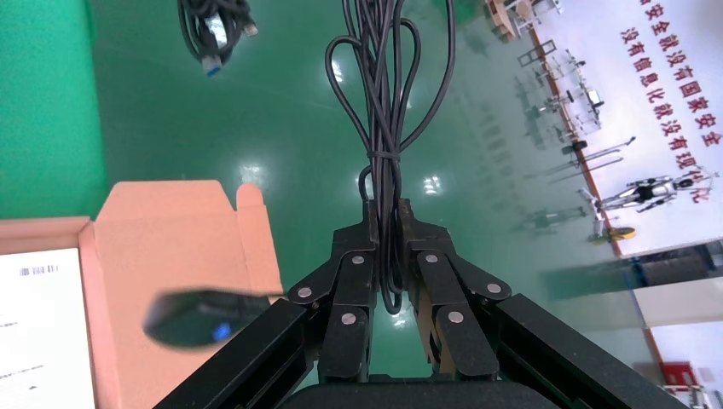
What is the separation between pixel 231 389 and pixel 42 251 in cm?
47.6

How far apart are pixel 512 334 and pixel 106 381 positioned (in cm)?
46.3

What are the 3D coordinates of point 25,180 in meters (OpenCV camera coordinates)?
(-0.386, -0.032, 0.420)

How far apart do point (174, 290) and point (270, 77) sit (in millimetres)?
485

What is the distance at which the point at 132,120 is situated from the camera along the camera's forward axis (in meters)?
0.527

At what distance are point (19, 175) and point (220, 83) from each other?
332mm

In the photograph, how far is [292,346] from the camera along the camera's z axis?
9.1cm

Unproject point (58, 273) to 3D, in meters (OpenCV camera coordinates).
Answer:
(-0.346, 0.074, 0.416)

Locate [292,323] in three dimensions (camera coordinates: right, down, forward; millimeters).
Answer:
(-17, 28, 89)

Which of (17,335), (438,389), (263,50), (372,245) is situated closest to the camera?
(438,389)

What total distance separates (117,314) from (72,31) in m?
0.395

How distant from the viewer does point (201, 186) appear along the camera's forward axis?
51.3cm

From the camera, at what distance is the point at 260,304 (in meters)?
0.522

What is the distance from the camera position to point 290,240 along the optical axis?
0.651 m

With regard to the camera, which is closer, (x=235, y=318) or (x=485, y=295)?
(x=485, y=295)

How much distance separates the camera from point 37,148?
0.438m

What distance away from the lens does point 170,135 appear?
0.560m

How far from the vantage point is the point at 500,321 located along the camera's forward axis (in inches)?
3.72

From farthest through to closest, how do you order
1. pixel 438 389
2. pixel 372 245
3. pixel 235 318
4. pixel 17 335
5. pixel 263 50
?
pixel 263 50 → pixel 235 318 → pixel 17 335 → pixel 372 245 → pixel 438 389

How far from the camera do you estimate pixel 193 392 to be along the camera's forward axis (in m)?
0.070

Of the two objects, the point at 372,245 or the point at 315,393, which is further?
the point at 372,245

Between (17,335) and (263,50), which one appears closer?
(17,335)

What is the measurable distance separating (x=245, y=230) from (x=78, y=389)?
0.842 feet
